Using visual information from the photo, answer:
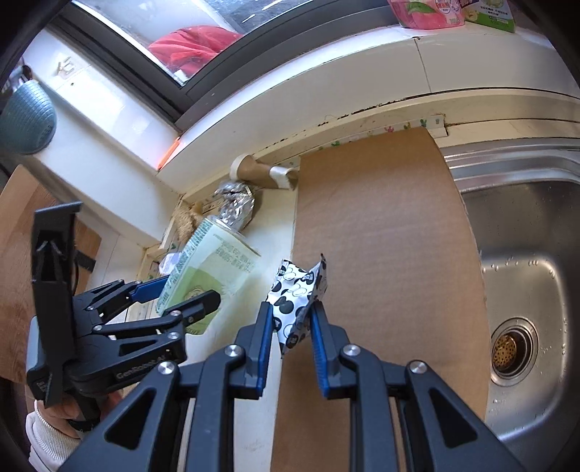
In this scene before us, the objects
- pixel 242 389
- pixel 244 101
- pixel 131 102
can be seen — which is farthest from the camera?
pixel 131 102

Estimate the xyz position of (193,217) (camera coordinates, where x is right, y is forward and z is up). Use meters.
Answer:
(-0.149, 0.315, 0.049)

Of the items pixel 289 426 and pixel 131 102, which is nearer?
pixel 289 426

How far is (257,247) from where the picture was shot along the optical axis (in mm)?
263

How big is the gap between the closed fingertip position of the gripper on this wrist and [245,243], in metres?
0.081

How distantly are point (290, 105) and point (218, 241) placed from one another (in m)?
0.178

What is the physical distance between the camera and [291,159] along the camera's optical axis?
0.281 meters

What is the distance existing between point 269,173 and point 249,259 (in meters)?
0.104

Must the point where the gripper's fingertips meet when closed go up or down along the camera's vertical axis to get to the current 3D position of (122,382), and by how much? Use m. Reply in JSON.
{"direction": "down", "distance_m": 0.038}

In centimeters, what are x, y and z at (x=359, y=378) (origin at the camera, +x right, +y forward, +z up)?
(2.3, 6.2, -4.2)

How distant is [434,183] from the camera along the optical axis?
0.165 m

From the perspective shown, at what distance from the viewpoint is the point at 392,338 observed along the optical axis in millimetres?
135

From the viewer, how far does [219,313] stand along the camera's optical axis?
25.0 cm

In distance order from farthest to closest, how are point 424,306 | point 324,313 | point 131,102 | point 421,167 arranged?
point 131,102
point 421,167
point 424,306
point 324,313

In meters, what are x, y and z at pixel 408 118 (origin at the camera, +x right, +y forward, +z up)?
(0.135, 0.196, 0.150)

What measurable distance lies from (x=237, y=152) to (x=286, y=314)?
25.9cm

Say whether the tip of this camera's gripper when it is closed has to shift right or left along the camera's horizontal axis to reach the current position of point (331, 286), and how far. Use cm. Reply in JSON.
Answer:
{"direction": "right", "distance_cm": 3.2}

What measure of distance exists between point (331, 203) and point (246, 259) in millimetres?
100

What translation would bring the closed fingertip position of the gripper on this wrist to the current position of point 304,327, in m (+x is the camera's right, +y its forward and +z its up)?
(0.006, -0.013, -0.006)

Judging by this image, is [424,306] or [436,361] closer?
[436,361]

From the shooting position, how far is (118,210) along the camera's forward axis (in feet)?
0.918

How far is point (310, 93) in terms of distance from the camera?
20.4cm

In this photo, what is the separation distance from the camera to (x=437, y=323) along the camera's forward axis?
4.79 inches

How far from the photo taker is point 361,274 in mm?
170

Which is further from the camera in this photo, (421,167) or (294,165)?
(294,165)

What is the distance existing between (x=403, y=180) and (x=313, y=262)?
0.382ft

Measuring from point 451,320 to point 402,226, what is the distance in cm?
8.6
